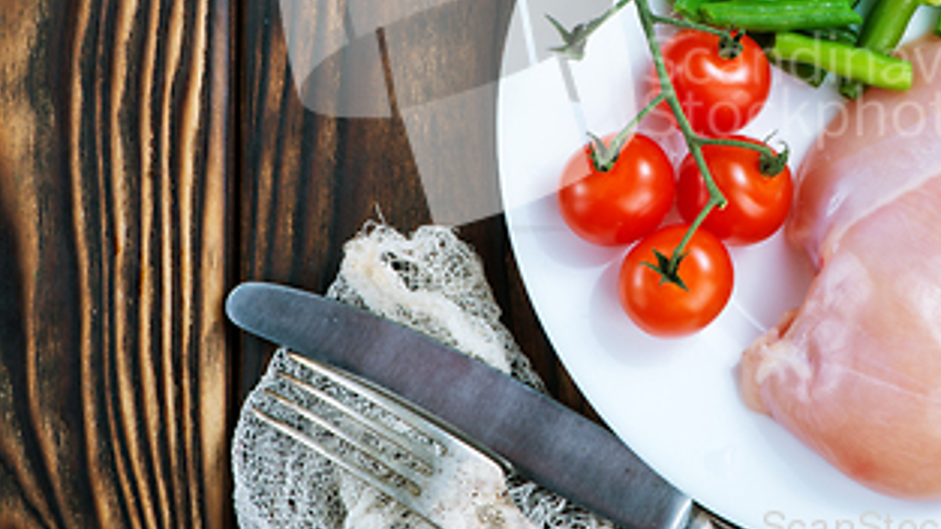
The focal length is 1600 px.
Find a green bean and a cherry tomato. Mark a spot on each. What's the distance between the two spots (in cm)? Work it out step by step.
Green bean: at (780, 13), depth ≈ 44.9 cm
Cherry tomato: at (671, 296), depth ≈ 42.7 cm
Offset across the image ≈ 8.2 cm
Depth offset = 44.9 − 42.7 = 2.2 cm
Distance = √(offset across the image² + depth offset²) = √(8.2² + 2.2²) = 8.5 cm
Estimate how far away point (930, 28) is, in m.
0.467
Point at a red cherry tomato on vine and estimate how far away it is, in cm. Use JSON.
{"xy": [617, 193], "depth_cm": 43.4}
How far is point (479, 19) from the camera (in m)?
0.475
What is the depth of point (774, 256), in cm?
46.2
